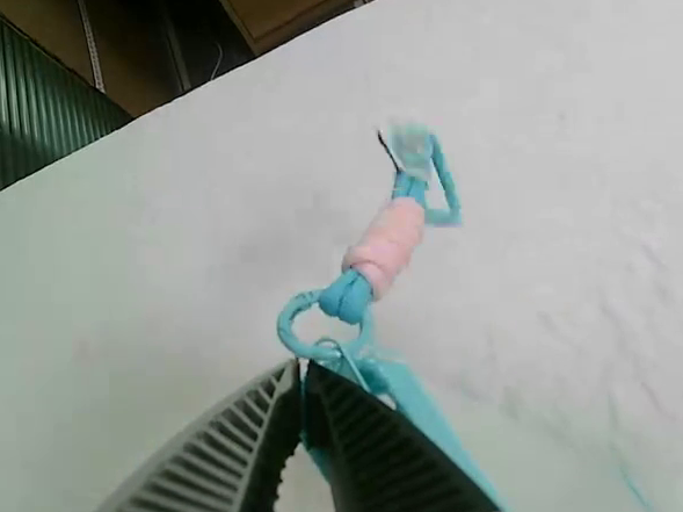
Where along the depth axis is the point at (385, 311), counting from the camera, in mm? It's about 271 millimetres away.
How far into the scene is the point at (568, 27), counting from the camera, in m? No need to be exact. I'd say 0.27 metres.
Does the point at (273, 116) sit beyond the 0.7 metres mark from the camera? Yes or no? No.
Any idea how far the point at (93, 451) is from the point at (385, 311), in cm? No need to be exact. Close to 18 centimetres.
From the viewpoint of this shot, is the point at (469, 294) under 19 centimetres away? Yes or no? No.
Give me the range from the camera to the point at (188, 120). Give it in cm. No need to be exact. Maybe 31 centimetres.
